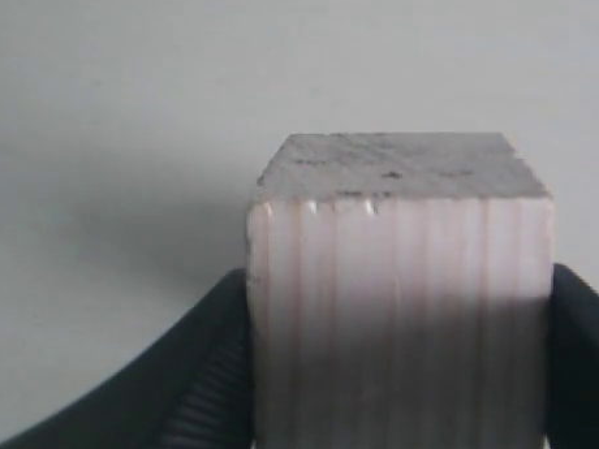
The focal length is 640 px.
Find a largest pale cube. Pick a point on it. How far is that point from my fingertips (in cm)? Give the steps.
Where the fingertips would meet: pixel (398, 316), depth ~ 12.0 cm
Largest pale cube: pixel (401, 245), depth ~ 9.8 cm
Forward = object depth - fingertip depth = 9.8 - 12.0 = -2.2 cm
Right of the fingertips ~ 0.0 cm
Down from the fingertips ~ -1.7 cm
Total distance = sqrt(forward**2 + right**2 + down**2) = sqrt((-2.2)**2 + 0.0**2 + (-1.7)**2) = 2.8 cm
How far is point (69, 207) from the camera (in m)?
0.432
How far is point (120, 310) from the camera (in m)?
0.415
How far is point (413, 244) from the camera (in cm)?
9.8
